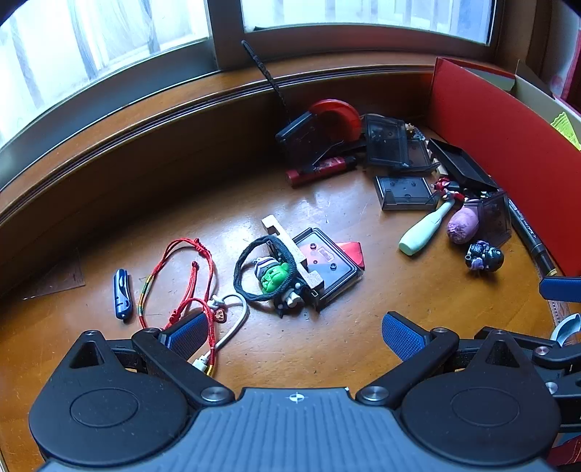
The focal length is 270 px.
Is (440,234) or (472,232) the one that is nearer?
(472,232)

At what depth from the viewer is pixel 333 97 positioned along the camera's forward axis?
290 mm

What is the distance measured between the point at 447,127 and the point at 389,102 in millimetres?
96

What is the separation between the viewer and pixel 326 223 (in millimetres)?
253

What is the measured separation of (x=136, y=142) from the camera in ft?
0.734

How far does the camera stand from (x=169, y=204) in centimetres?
28.0

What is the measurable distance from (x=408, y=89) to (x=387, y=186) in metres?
0.186

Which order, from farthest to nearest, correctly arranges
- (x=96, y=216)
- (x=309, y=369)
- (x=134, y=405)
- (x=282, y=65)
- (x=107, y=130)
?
(x=282, y=65)
(x=96, y=216)
(x=107, y=130)
(x=309, y=369)
(x=134, y=405)

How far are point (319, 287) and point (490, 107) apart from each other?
1.003ft

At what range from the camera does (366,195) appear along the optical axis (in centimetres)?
27.5

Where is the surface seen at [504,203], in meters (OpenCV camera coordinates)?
(0.225, -0.049, 0.229)

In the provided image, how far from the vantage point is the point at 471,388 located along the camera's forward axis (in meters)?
0.051

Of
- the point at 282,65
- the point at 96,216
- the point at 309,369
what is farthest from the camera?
the point at 282,65

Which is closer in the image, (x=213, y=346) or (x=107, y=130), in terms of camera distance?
(x=213, y=346)

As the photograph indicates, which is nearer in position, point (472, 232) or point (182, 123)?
point (472, 232)

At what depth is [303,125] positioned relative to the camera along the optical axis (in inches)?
10.53

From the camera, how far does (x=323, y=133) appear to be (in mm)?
285

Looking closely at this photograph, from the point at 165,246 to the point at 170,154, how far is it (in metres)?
0.097

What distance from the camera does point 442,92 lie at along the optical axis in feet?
1.013

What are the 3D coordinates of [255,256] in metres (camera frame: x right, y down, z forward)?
(-0.036, 0.007, 0.235)

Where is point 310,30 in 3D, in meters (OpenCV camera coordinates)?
(0.020, -0.318, 0.301)

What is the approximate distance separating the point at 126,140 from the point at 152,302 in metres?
0.161

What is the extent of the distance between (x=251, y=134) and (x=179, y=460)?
0.984 ft
